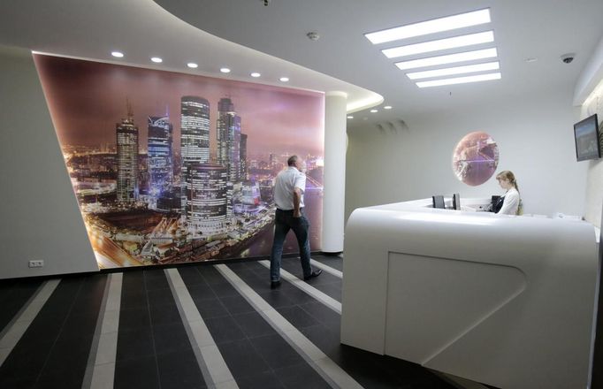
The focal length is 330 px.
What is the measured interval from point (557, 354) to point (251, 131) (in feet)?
16.4

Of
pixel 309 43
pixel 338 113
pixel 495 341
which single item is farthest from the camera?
pixel 338 113

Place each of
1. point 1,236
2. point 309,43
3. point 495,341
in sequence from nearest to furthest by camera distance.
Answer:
point 495,341 < point 309,43 < point 1,236

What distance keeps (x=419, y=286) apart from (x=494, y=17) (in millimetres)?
2400

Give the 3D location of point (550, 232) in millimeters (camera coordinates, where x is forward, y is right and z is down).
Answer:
(2182, 1640, 253)

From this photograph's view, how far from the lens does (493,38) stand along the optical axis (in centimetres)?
337

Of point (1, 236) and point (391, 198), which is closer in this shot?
point (1, 236)

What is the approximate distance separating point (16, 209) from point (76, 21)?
2.69m

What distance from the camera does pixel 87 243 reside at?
4.80 m

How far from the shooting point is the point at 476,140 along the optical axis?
7586 mm

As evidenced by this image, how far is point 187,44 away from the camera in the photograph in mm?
4070

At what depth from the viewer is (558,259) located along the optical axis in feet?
6.93

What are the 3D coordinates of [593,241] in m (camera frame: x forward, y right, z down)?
(2.04, 1.80, 0.29)

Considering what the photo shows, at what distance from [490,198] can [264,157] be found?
4.79 meters

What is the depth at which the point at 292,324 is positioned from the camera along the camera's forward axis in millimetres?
3330

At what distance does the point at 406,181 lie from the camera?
8.88m

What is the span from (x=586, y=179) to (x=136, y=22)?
7029mm

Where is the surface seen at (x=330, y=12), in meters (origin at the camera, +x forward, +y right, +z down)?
(2.84, 0.25, -1.56)

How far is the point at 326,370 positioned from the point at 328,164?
427 centimetres

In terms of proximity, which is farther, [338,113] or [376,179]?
[376,179]

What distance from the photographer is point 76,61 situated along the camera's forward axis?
4680 mm

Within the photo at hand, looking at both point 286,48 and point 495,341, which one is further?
point 286,48

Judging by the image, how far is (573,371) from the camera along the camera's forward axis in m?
2.09
